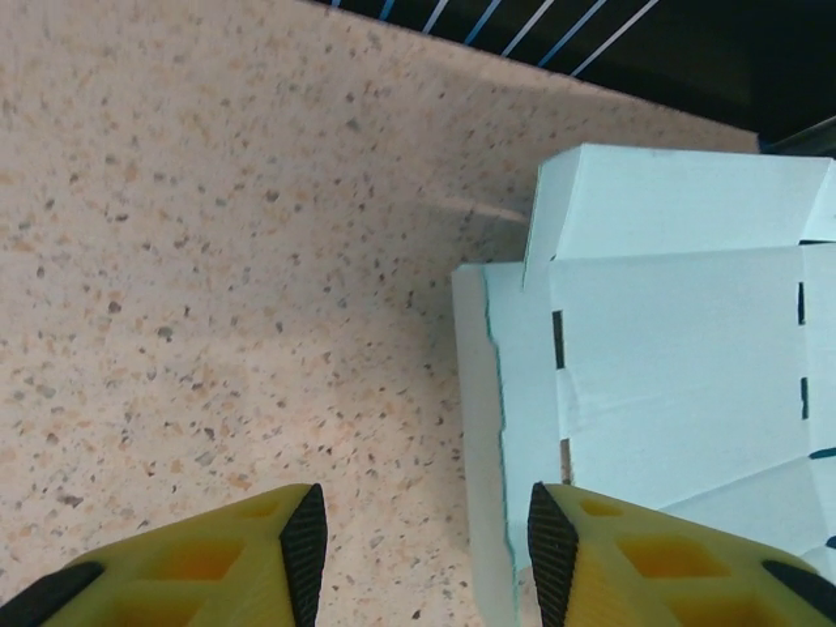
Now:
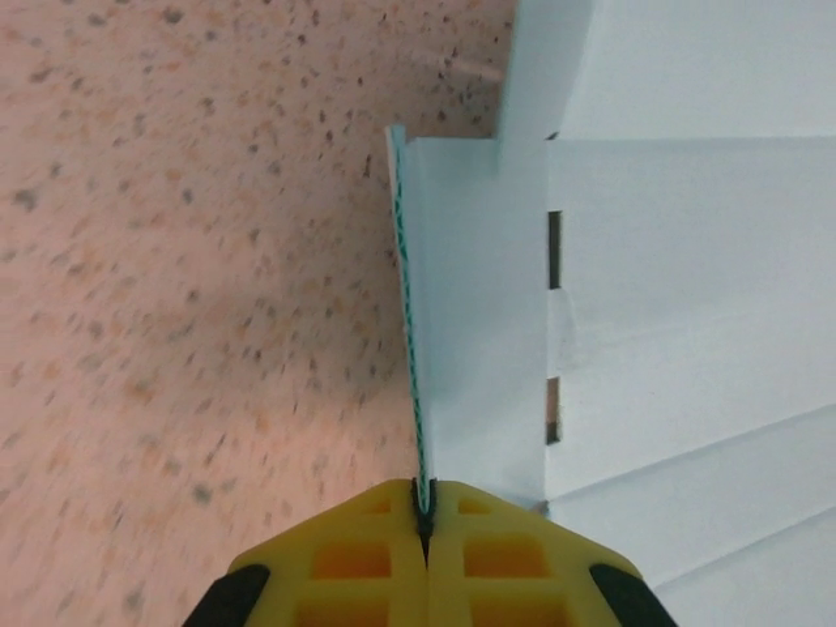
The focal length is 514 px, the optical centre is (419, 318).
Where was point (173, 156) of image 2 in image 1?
[269, 297]
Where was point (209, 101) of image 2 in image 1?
[296, 255]
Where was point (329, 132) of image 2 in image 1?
[382, 275]
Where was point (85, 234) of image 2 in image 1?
[205, 358]
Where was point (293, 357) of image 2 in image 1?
[355, 451]
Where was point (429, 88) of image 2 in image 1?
[453, 238]
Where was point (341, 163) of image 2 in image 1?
[391, 298]
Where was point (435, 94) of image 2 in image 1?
[458, 242]
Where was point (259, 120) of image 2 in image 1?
[331, 268]
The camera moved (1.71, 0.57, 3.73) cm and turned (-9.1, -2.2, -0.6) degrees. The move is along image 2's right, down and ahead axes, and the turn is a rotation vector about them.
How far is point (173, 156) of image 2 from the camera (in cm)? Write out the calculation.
Same point in image 1: (269, 297)
Lens distortion: small
With the camera's turn undone = (269, 297) rotated by (9.1, 2.2, 0.6) degrees = (288, 213)
Shift in x = 288 - 173 = 115 px
Pixels from centre = 288 - 419 = -131 px
Depth = (focal length · move right - pixels from centre · move ahead) / shift = (514 · 1.71 - (-131) · 3.73) / 115 = (878.94 - (-488.63)) / 115 = 1367.57 / 115 = 11.9 cm
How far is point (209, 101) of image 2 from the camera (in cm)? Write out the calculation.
Same point in image 1: (296, 255)
Lens distortion: small
With the camera's turn undone = (296, 255) rotated by (9.1, 2.2, 0.6) degrees = (314, 169)
Shift in x = 314 - 209 = 105 px
Pixels from centre = 314 - 419 = -105 px
Depth = (focal length · move right - pixels from centre · move ahead) / shift = (514 · 1.71 - (-105) · 3.73) / 105 = (878.94 - (-391.65)) / 105 = 1270.59 / 105 = 12.1 cm
